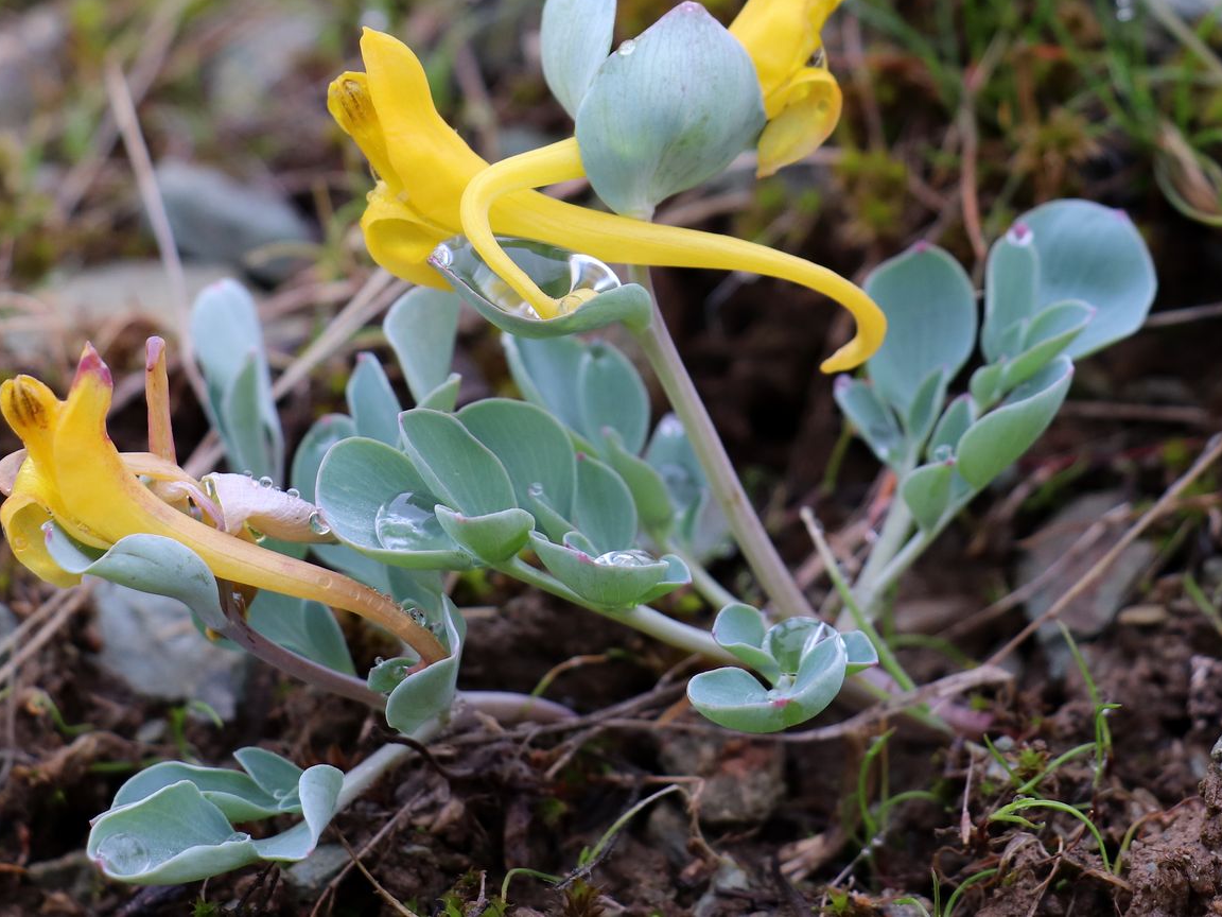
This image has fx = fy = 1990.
object length the yellow flower at column 516, row 208 - 3 cm
camera depth of the plant stem at column 717, row 463 - 12 cm
the rosette of leaves at column 1016, row 341 observed depth - 13 cm
range the plant stem at column 717, row 463 to the rosette of leaves at column 1016, row 341 - 2 cm
